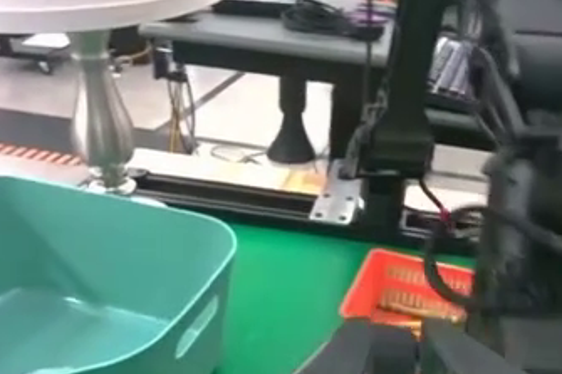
### How far away from the viewer does the orange basket at 395,299 sit, in centimeters?
55.4 cm.

